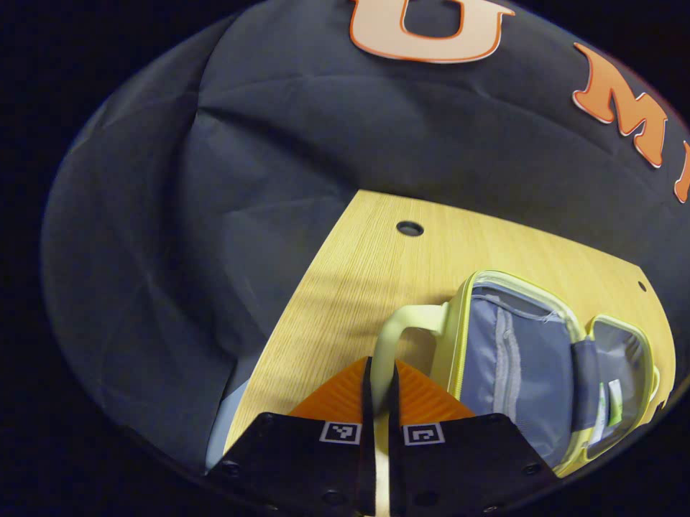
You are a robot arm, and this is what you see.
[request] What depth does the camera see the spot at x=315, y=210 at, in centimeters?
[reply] Approximately 61.0 centimeters.
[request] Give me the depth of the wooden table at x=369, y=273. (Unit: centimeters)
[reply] Approximately 37.1 centimeters.
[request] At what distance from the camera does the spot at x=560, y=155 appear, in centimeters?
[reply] Approximately 28.9 centimeters.
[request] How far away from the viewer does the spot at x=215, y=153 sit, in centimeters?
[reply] Approximately 43.3 centimeters.
